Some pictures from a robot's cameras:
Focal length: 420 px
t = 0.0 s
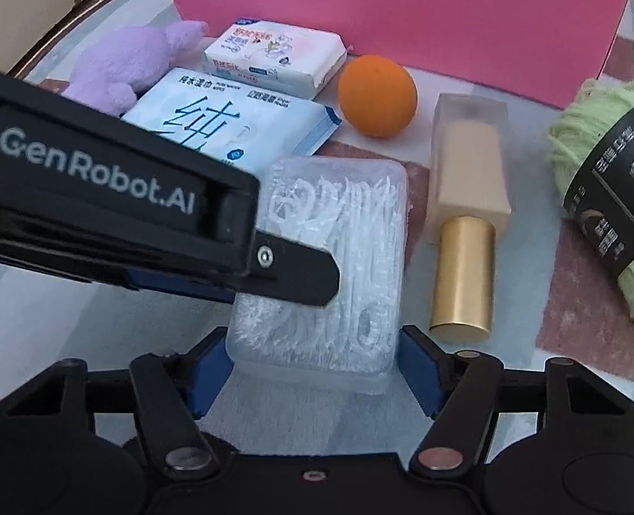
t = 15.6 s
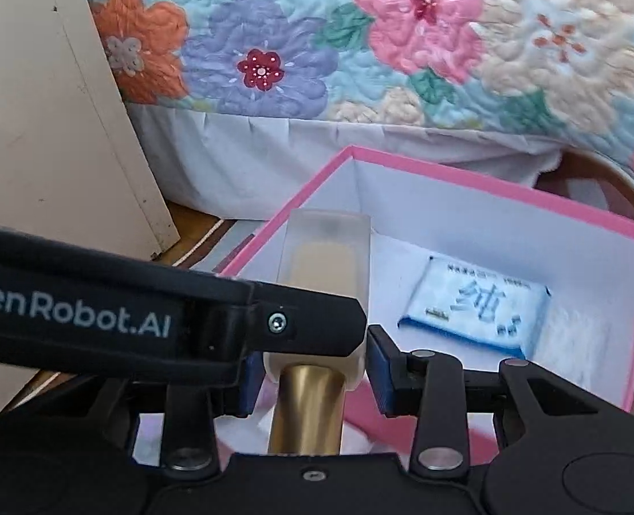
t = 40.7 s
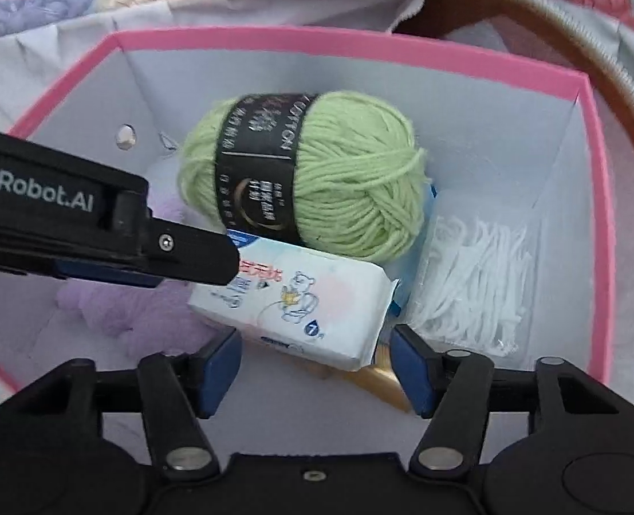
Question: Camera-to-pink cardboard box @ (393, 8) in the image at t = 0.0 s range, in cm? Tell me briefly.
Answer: I'd say 21 centimeters.

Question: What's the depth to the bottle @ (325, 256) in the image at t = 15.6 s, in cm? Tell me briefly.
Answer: 15 centimeters or so.

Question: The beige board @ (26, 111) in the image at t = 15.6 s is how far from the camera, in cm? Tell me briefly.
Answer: 31 centimeters, roughly.

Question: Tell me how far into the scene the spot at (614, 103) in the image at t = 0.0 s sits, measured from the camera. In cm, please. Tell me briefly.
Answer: I'd estimate 14 centimeters.

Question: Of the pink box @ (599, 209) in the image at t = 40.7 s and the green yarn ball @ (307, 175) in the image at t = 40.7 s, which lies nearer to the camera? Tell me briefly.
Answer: the pink box

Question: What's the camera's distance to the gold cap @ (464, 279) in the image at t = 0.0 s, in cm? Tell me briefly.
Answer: It's about 15 centimeters away.

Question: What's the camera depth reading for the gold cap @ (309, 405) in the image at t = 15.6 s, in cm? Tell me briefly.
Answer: That's 12 centimeters.

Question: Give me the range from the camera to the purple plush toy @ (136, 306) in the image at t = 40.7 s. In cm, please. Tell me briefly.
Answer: It's roughly 21 centimeters from the lens.

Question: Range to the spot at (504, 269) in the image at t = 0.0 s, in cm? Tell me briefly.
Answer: 18 centimeters or so.

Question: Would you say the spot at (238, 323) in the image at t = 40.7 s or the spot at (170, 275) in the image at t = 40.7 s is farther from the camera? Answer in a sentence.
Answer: I'd go with the spot at (238, 323) in the image at t = 40.7 s.

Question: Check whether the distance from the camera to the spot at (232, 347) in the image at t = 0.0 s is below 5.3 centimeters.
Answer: no

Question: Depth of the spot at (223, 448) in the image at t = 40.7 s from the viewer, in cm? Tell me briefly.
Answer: The depth is 20 centimeters.

